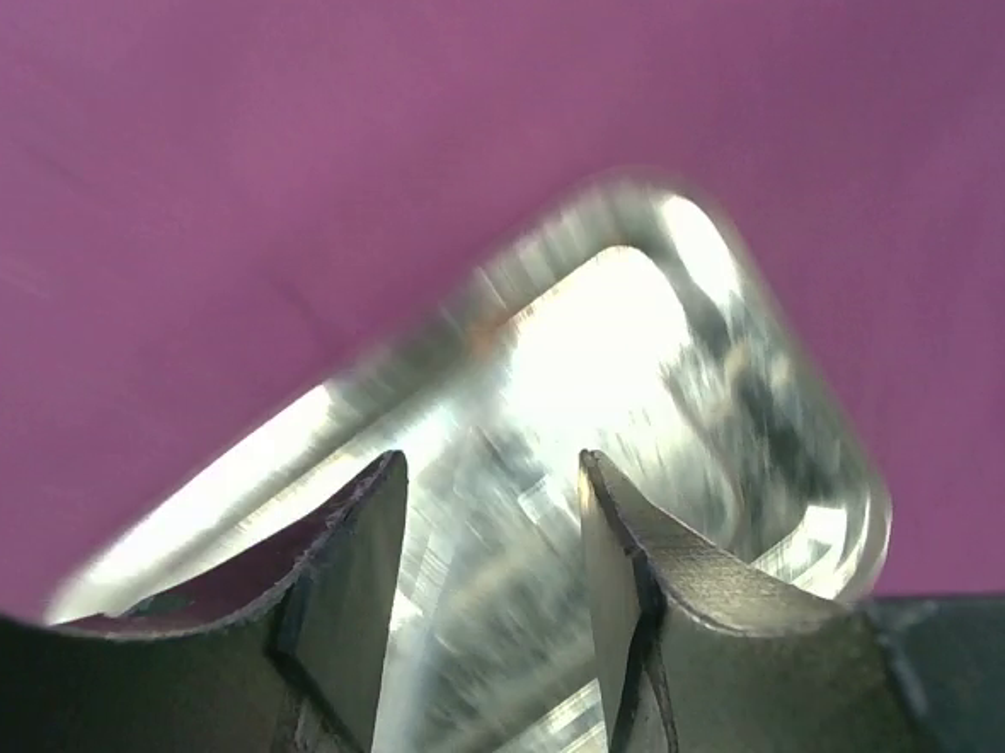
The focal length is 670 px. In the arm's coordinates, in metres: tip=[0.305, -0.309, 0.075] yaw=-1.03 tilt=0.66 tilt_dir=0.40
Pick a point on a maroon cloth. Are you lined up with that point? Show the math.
Maroon cloth: pixel (252, 143)
Going straight down, the gripper lands at: (481, 396)
Gap right in the picture ≈ -0.062 m
Gap up in the picture ≈ 0.072 m
Picture right, in the arm's axes = (cos(yaw), sin(yaw)) = (cos(-1.03), sin(-1.03)) = (0.515, -0.857)
Picture up, in the arm's axes = (-sin(yaw), cos(yaw)) = (0.857, 0.515)
Move = gap right * picture right + gap up * picture up = -0.062 * (0.515, -0.857) + 0.072 * (0.857, 0.515) = (0.030, 0.090) m
Target = tip + move = (0.305, -0.309) + (0.030, 0.090) = (0.335, -0.219) m
Distance to move = sqrt(0.030^2 + 0.090^2) = 0.095 m
Lined up (within 0.02 m)? 0.095 >= 0.02, so no
